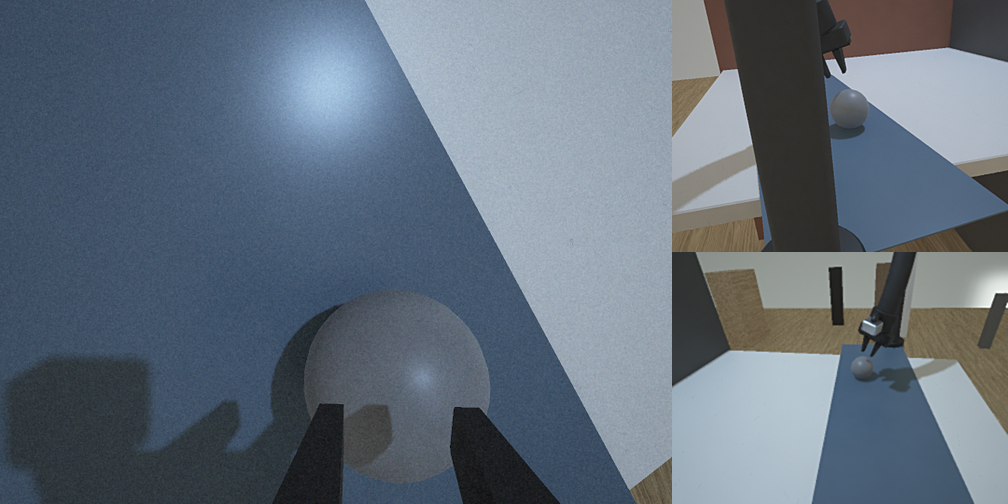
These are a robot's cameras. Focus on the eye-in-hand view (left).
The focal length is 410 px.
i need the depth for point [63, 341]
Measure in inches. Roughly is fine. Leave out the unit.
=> 6
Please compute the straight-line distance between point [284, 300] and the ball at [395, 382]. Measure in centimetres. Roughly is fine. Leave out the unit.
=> 7
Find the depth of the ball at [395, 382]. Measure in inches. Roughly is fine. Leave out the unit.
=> 5
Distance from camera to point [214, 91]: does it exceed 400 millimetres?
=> no
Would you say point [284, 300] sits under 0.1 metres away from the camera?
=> no
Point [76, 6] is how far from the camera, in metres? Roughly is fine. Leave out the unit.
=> 0.15
